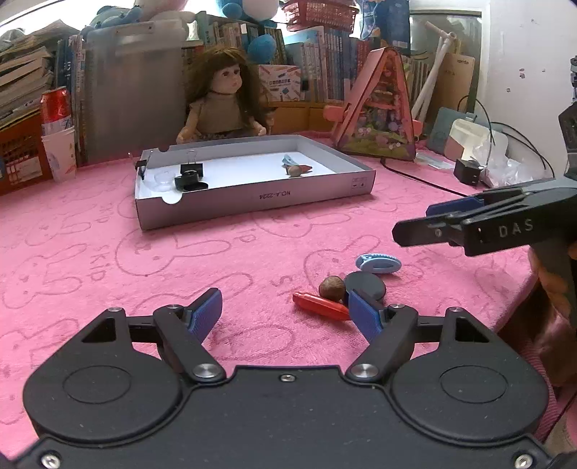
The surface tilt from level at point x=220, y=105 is 85°.
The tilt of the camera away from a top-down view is 58°.
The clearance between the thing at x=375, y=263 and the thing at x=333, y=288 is 3.3 centimetres.
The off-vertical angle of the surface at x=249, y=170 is 89°.
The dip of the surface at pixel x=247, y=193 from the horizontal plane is 89°.
